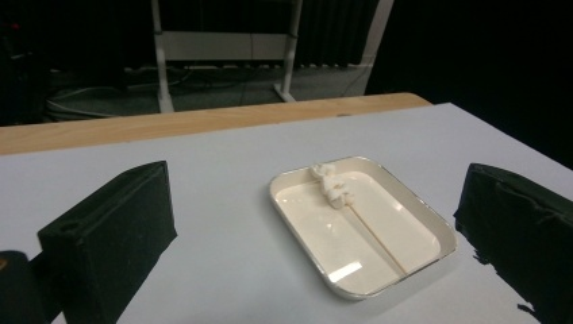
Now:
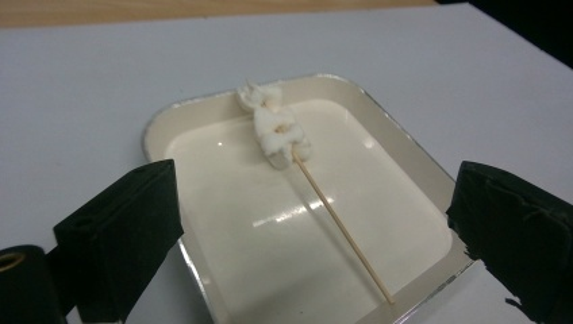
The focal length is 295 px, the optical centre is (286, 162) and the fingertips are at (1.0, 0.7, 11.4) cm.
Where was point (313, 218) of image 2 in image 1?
[360, 234]
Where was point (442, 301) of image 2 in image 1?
[436, 278]
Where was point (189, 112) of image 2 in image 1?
[287, 178]
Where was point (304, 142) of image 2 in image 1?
[351, 193]
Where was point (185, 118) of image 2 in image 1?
[285, 181]
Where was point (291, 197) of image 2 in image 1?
[346, 224]
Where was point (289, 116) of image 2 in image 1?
[341, 180]
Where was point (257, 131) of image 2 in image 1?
[325, 188]
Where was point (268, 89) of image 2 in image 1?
[328, 166]
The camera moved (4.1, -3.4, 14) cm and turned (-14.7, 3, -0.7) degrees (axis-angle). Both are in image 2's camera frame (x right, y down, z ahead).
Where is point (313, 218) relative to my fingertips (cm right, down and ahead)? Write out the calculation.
Same point in image 1: (360, 234)
Lens distortion: small
Without the rotation = (360, 234) rotated by (14.7, -3, 0.7) degrees = (341, 157)
Shift in y = 157 - 218 = -61 px
Pixels from centre = 157 - 162 = -5 px
Depth = (focal length * move down - pixels from centre * move ahead) / shift = (295 * (-3.4) - (-5) * 14) / (-61) = (-1003 - (-70)) / (-61) = -933 / (-61) = 15.3 cm
Right of the camera = (x - centre x) * depth / focal length = (313 - 286) * 15.3 / 295 = 1.4 cm
Down from the camera = (y - centre y) * depth / focal length = (218 - 162) * 15.3 / 295 = 2.9 cm
Offset = (right, down, depth) - fingertips = (1.4, 2.9, 15.3) - (1.0, 0.7, 11.4) = (0.4, 2.2, 3.9) cm
Would the fingertips close on that exact spot? no
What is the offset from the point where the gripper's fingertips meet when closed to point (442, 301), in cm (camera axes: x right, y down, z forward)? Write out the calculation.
Same point in image 1: (436, 278)
Lens distortion: small
Without the rotation = (436, 278) rotated by (14.7, -3, 0.7) degrees = (408, 197)
Shift in y = 197 - 301 = -104 px
Pixels from centre = 197 - 162 = 35 px
Depth = (focal length * move down - pixels from centre * move ahead) / shift = (295 * (-3.4) - 35 * 14) / (-104) = (-1003 - 490) / (-104) = -1493 / (-104) = 14.4 cm
Right of the camera: about 7.8 cm
Down from the camera: about 6.9 cm
Offset = (right, down, depth) - fingertips = (7.8, 6.9, 14.4) - (1.0, 0.7, 11.4) = (6.8, 6.2, 3.0) cm
Would the fingertips close on that exact spot? no
